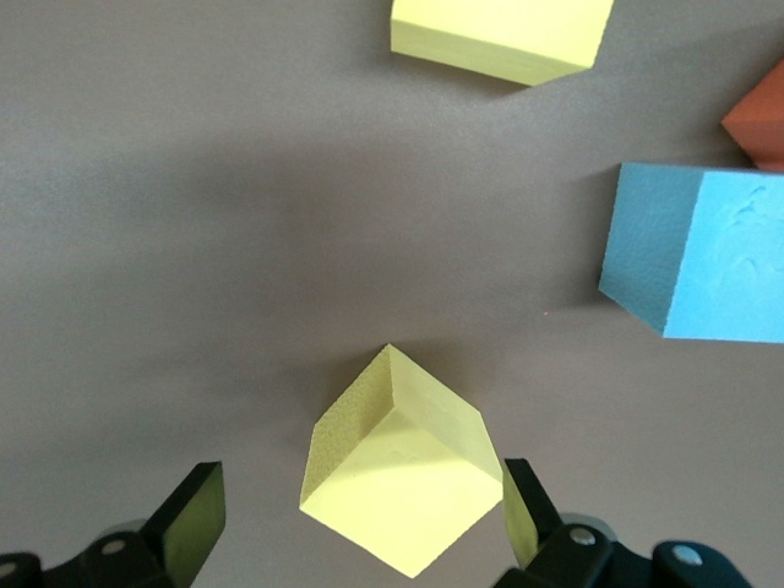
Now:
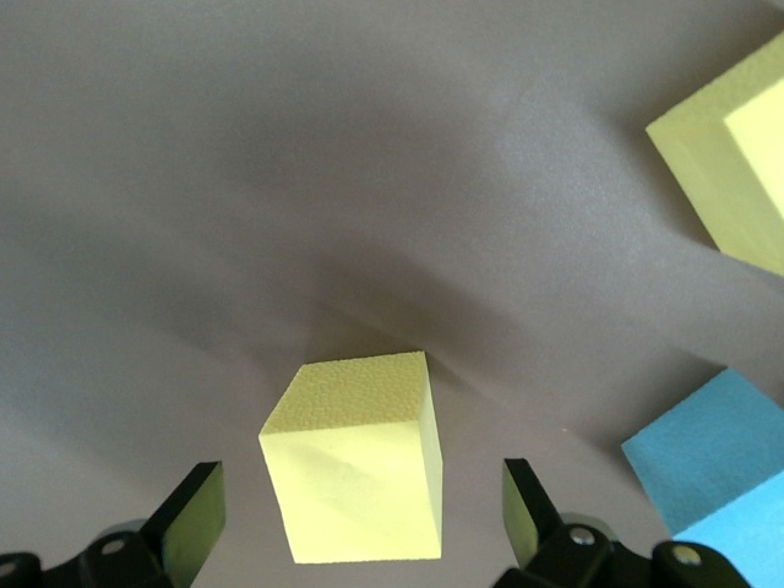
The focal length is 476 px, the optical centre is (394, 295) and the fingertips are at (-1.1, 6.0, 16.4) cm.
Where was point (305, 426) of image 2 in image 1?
[326, 475]
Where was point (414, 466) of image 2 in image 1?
[426, 440]
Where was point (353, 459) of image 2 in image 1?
[378, 471]
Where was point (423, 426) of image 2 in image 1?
[418, 403]
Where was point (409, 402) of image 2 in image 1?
[387, 395]
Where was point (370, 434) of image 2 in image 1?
[371, 442]
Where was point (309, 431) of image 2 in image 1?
[329, 477]
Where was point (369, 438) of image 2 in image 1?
[375, 447]
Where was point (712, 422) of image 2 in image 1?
[636, 217]
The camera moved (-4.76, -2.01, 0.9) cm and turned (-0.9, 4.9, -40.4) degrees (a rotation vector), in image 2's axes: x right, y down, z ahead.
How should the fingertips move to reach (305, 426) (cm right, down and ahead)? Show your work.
Same point in image 1: (326, 475)
Lens distortion: small
With the camera's turn undone = (326, 475) rotated by (0.9, -4.9, 40.4) degrees = (187, 369)
Disparity in x = 187 - 305 = -118 px
Pixels from centre = 187 - 394 = -207 px
Depth = (focal length × move right - pixels from centre × move ahead) / disparity = (476 × (-4.76) - (-207) × 0.9) / (-118) = (-2265.76 - (-186.3)) / (-118) = -2079.46 / (-118) = 17.6 cm
Right of the camera = (x - centre x) × depth / focal length = (305 - 394) × 17.6 / 476 = -3.3 cm
Down from the camera = (y - centre y) × depth / focal length = (426 - 295) × 17.6 / 476 = 4.8 cm
From the fingertips = (right, down, depth) - fingertips = (-3.3, 4.8, 17.6) - (-1.1, 6.0, 16.4) = (-2.2, -1.2, 1.2) cm
Is that point where the fingertips would close? maybe
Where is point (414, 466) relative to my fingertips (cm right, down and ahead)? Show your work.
Same point in image 1: (426, 440)
Lens distortion: small
With the camera's turn undone = (426, 440) rotated by (0.9, -4.9, 40.4) degrees = (289, 406)
Disparity in x = 289 - 414 = -125 px
Pixels from centre = 289 - 394 = -105 px
Depth = (focal length × move right - pixels from centre × move ahead) / disparity = (476 × (-4.76) - (-105) × 0.9) / (-125) = (-2265.76 - (-94.5)) / (-125) = -2171.26 / (-125) = 17.4 cm
Right of the camera = (x - centre x) × depth / focal length = (414 - 394) × 17.4 / 476 = 0.7 cm
Down from the camera = (y - centre y) × depth / focal length = (466 - 295) × 17.4 / 476 = 6.3 cm
From the fingertips = (right, down, depth) - fingertips = (0.7, 6.3, 17.4) - (-1.1, 6.0, 16.4) = (1.8, 0.3, 1.0) cm
Is that point where the fingertips would close? maybe
